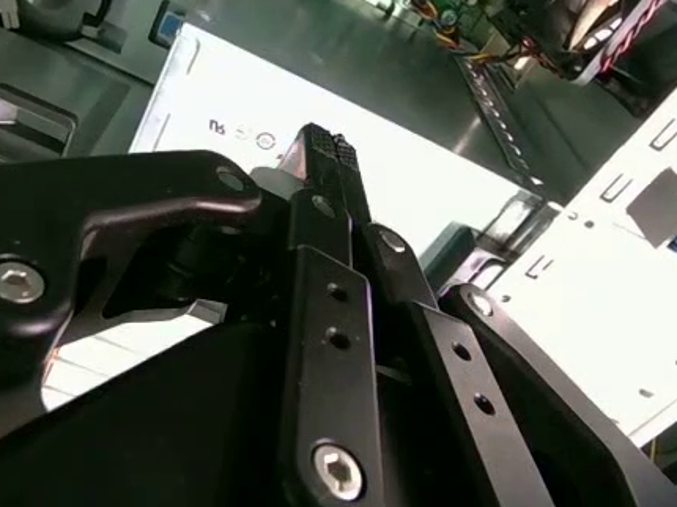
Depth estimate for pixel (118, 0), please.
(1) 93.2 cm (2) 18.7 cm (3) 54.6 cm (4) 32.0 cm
4
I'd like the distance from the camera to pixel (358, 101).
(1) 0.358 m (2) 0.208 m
2
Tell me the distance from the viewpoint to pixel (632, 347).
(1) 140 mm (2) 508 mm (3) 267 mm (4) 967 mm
2
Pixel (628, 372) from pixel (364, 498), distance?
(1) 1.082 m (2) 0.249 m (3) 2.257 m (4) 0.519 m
4
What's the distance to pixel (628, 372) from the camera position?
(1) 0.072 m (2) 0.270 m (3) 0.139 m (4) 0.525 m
4
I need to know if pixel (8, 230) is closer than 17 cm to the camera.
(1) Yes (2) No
1
